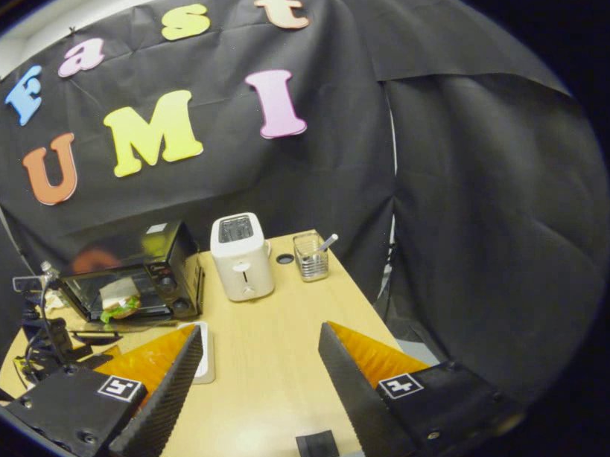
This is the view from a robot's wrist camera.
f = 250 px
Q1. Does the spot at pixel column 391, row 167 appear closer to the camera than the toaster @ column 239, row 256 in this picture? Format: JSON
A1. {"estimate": false}

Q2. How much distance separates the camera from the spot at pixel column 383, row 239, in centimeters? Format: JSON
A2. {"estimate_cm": 106.5}

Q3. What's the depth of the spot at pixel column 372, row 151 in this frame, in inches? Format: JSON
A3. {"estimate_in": 34.0}

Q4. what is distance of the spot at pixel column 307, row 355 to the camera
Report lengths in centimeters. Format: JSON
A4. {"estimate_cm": 37.0}

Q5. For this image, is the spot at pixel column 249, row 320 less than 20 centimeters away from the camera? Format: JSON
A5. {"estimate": false}

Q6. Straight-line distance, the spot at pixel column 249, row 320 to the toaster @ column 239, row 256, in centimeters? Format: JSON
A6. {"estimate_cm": 15.9}

